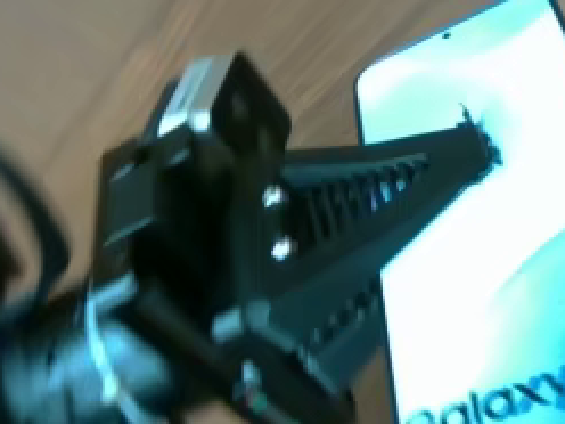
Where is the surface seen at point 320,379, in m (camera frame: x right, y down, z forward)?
(0.012, 0.049, 0.215)

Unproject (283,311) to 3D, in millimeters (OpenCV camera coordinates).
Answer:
(1, 26, 198)

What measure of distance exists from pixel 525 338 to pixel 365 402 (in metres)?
0.273

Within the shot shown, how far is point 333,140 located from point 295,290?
0.894 feet

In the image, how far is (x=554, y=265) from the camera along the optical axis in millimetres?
176

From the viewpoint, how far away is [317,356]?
0.691ft

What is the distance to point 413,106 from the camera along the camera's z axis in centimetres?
23.6

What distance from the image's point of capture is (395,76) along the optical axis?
0.247 meters

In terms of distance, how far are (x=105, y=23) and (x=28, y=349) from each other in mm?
416

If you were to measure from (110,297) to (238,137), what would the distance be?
95 mm

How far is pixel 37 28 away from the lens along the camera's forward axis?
1.919 feet

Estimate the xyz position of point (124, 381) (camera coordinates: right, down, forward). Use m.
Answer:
(-0.044, 0.048, 0.216)

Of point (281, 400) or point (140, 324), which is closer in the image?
point (140, 324)

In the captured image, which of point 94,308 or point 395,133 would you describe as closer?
point 94,308

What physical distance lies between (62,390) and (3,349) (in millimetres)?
25

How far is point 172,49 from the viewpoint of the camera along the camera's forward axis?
0.594 meters

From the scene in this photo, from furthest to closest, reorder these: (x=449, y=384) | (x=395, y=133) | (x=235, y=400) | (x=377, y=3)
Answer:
(x=377, y=3), (x=395, y=133), (x=235, y=400), (x=449, y=384)

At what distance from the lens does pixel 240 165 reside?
0.786 ft

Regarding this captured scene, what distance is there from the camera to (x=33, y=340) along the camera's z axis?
0.230 metres

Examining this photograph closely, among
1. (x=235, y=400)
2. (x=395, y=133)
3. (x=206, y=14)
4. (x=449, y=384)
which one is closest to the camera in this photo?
(x=449, y=384)

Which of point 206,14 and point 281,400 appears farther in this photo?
point 206,14

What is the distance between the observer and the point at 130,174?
223 millimetres

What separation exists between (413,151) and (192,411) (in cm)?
10.0
